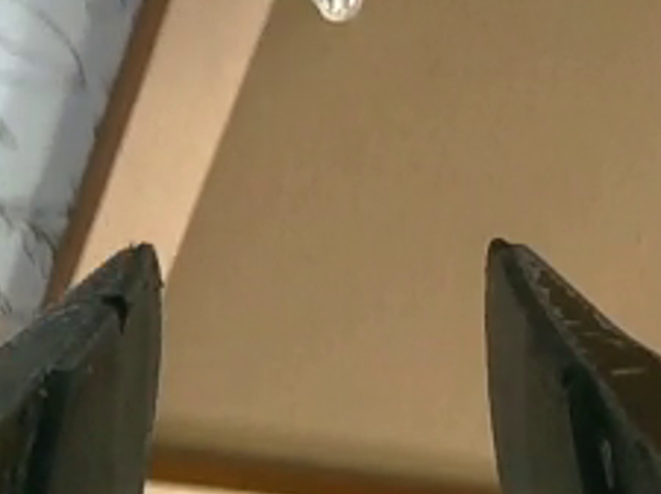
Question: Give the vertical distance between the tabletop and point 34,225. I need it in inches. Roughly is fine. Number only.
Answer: 0

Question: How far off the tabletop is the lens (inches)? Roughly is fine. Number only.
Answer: 7

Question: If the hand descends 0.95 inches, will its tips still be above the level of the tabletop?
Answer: yes

